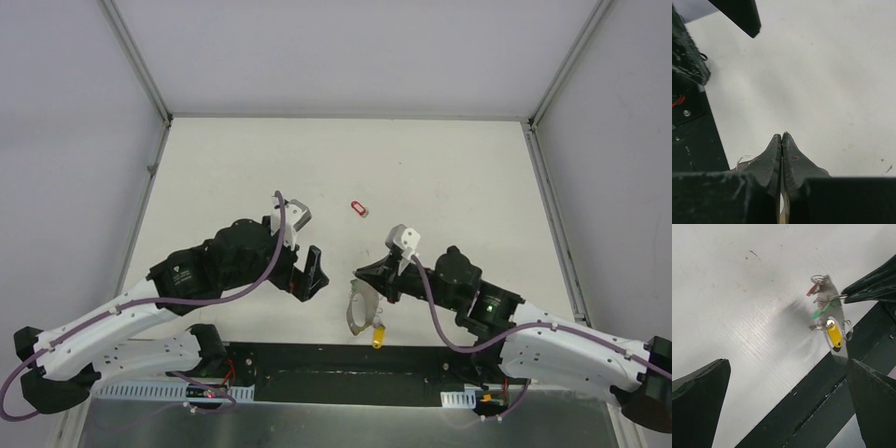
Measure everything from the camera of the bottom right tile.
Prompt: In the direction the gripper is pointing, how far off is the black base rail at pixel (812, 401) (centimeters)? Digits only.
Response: 7

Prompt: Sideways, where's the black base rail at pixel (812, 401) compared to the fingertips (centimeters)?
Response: right by 5

